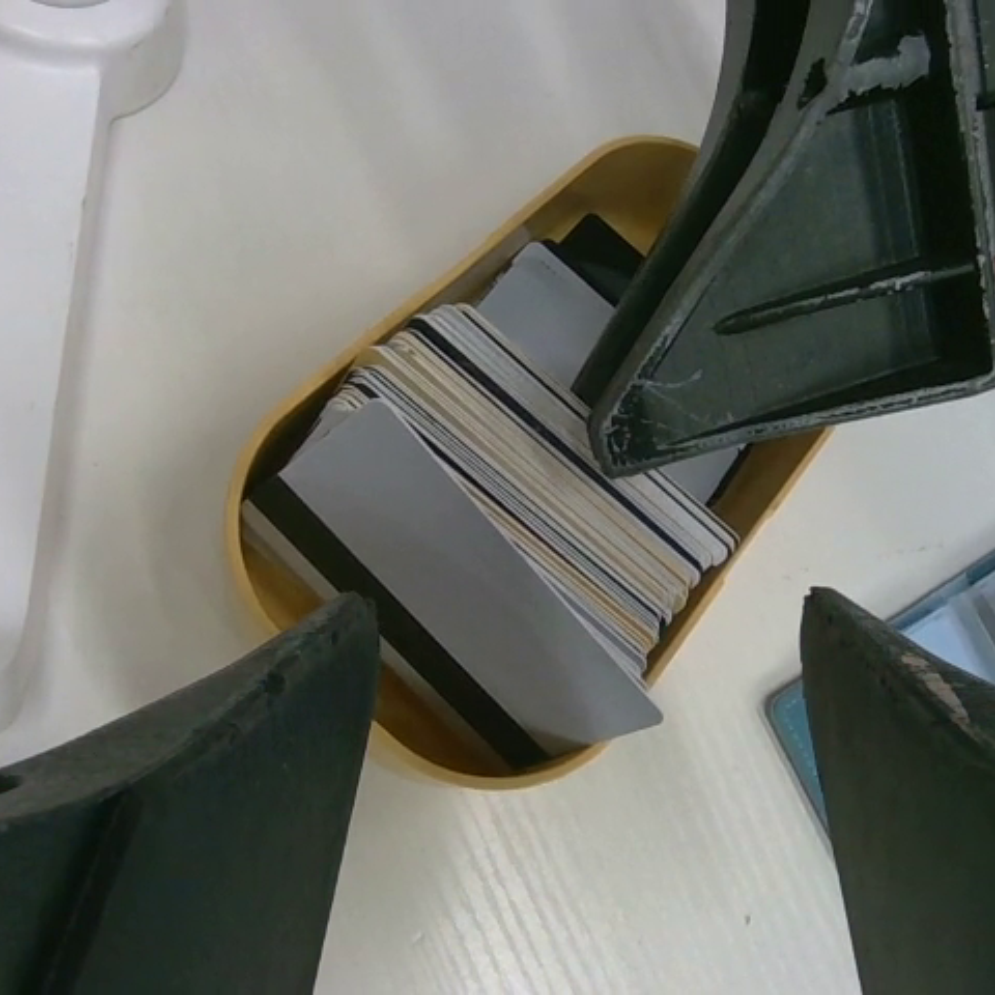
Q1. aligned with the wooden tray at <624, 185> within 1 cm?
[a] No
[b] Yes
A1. [a] No

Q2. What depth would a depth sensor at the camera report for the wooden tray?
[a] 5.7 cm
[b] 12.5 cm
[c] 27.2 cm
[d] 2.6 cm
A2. [c] 27.2 cm

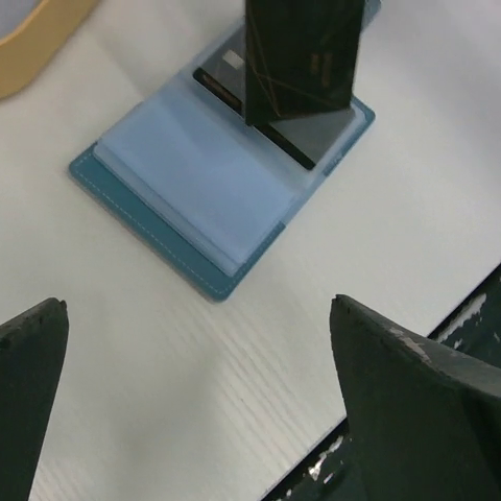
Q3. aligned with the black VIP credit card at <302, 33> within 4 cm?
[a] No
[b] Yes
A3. [a] No

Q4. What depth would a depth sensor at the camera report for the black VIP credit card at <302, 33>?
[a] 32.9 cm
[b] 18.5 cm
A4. [b] 18.5 cm

